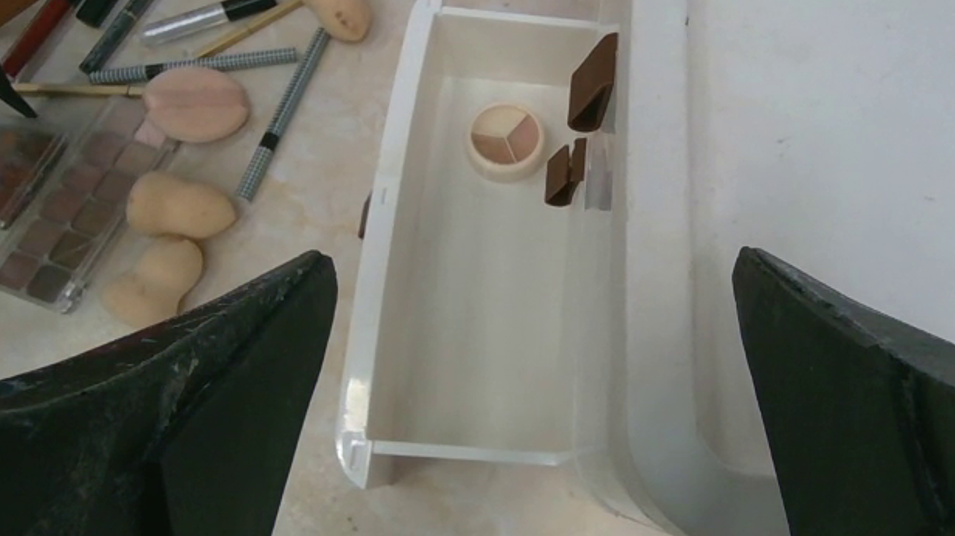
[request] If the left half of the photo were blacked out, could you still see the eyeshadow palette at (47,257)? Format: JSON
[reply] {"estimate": "no"}
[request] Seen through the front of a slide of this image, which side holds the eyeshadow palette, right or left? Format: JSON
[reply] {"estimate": "left"}
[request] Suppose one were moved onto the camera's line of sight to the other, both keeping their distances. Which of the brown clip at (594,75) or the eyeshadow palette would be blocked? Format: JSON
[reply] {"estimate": "the eyeshadow palette"}
